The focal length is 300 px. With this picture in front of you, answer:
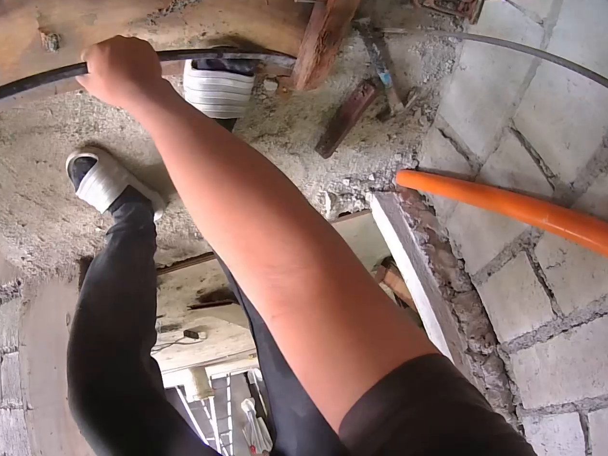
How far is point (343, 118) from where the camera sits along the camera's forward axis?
25.19 inches

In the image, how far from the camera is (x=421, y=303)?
78.2 centimetres

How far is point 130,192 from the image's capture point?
54.5cm

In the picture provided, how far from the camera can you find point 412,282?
32.10 inches

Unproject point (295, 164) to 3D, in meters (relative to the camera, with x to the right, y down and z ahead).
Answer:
(-0.019, -0.164, 0.758)

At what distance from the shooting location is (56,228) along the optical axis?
57.1 centimetres

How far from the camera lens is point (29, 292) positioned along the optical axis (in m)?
0.62

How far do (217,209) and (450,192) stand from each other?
77.6cm

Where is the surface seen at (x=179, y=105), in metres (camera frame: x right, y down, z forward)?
(-0.115, -0.119, 0.247)

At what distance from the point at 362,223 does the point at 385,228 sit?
21.31 inches

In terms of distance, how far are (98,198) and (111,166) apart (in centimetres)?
7.3

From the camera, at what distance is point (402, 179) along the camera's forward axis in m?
0.95

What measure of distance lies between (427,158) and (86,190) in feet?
3.04

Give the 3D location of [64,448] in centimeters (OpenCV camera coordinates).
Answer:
(-57.3, 54.9, 38.6)

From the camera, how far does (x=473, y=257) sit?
756 mm

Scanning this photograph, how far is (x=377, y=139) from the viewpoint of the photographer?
78.2 cm
